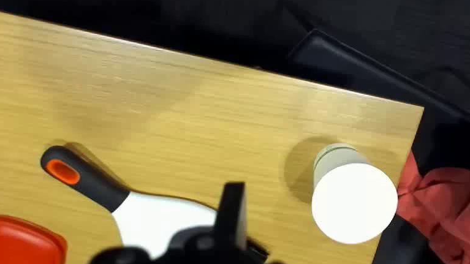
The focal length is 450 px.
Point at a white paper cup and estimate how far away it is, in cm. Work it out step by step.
Position in the image: (353, 202)
Endpoints: (313, 191), (397, 197)
Apparent size = √((397 − 313)² + (197 − 191)²) = 84 px
Physical size ≈ 8.9 cm
Depth = focal length × physical size ÷ apparent size = 450 × 8.9 ÷ 84 = 47.7 cm
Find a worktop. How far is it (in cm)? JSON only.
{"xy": [204, 124], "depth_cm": 53.3}
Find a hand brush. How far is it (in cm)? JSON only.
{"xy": [152, 218], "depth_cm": 54.8}
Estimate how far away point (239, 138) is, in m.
0.541
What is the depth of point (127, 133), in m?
0.532
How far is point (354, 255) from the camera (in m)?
0.605
